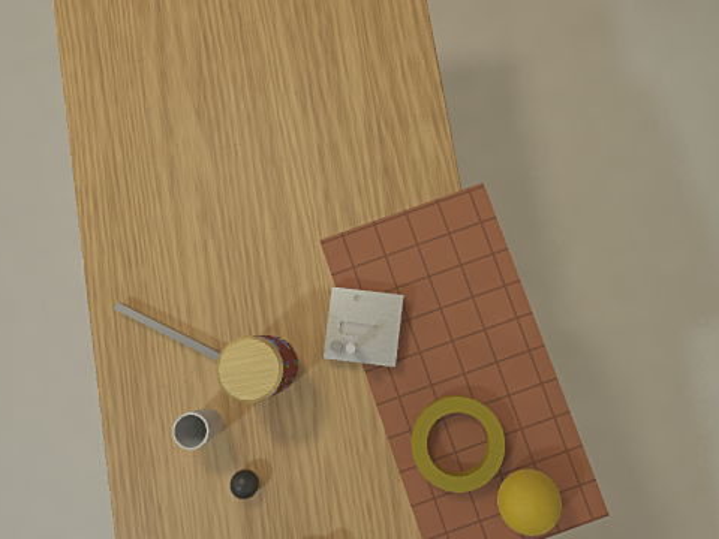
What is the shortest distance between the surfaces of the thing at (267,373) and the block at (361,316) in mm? 34 mm
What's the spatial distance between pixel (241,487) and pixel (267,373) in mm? 163 mm
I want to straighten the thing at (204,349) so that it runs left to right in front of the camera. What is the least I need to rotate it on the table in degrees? 26°
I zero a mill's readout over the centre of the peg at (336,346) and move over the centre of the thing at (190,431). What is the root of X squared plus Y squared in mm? 190 mm
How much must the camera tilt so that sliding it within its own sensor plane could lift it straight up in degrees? 83°
